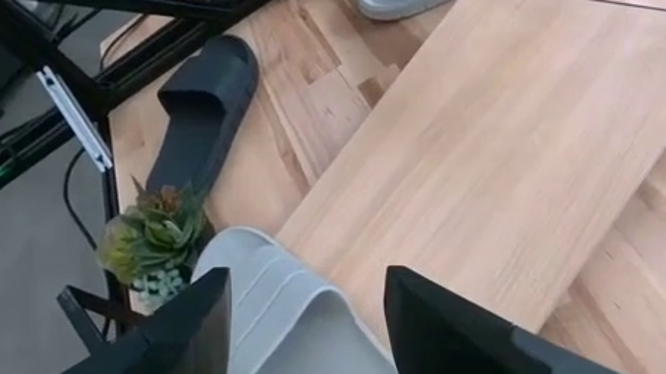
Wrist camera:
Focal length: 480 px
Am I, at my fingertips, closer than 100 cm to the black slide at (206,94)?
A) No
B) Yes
B) Yes
